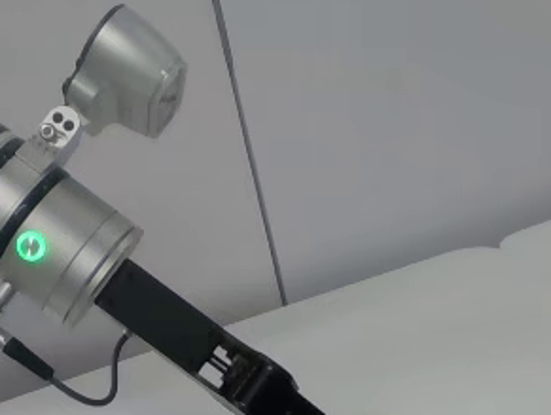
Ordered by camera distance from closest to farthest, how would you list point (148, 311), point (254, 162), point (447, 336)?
point (148, 311) < point (447, 336) < point (254, 162)

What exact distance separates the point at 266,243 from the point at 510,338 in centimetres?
21.8

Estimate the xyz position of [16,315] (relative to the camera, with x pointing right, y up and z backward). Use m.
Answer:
(-0.188, -0.078, -0.819)

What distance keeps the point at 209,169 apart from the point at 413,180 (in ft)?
0.52

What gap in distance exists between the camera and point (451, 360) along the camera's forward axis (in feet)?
2.29

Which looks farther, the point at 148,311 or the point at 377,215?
the point at 377,215

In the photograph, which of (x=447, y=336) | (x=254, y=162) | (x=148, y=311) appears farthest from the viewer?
(x=254, y=162)

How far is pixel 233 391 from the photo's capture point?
0.53 m

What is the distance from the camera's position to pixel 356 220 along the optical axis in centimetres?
87.4

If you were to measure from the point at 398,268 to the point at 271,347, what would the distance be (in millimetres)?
154

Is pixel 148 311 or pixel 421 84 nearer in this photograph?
pixel 148 311

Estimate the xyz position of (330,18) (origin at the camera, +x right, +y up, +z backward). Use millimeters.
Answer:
(38, 134, -826)

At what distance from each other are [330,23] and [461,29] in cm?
10.0

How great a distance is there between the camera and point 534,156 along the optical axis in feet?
2.97

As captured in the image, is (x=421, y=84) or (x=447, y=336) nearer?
(x=447, y=336)

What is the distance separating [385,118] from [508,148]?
105 millimetres

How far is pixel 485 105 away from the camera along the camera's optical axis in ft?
2.89

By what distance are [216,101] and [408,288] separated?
0.19m

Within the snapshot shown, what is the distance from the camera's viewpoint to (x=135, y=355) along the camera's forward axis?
840 mm

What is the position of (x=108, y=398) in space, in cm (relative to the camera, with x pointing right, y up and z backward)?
(-11.1, -12.8, -75.5)

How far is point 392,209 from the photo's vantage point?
881mm

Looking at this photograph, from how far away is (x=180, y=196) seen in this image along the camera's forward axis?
0.83 meters

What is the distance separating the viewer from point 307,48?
0.83 m
